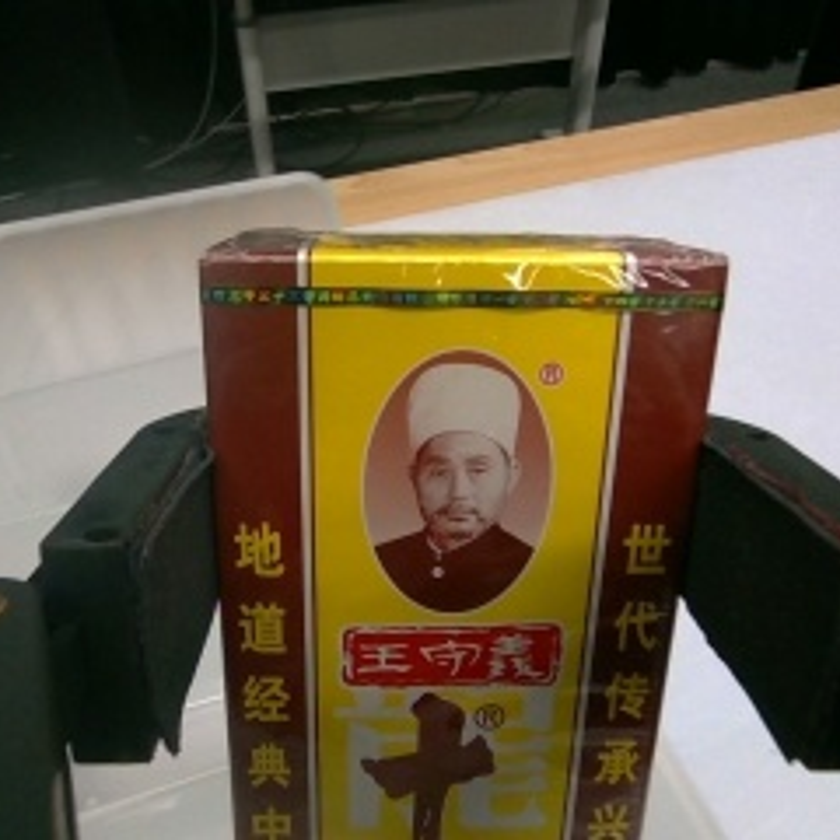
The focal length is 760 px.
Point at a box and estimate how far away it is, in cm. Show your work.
Pixel: (460, 376)
Opposite edges: (218, 535), (684, 535)
Apparent size = 684 − 218 = 466 px
Real size ≈ 5.3 cm
Depth = focal length × real size / apparent size = 760 × 5.3 / 466 = 8.6 cm
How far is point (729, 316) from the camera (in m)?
0.331
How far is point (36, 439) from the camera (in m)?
0.230
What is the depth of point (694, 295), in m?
0.079
